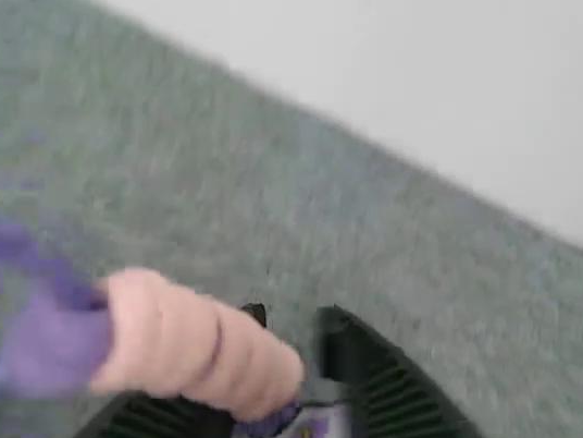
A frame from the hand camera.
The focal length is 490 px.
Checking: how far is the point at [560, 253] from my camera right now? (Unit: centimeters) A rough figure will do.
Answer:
It's roughly 42 cm from the lens.
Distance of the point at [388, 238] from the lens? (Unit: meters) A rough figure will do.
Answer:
It's roughly 0.34 m from the lens.
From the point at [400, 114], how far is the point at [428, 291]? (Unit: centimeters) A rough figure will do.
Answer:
Looks like 13 cm.
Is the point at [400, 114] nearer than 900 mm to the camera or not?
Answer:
Yep.
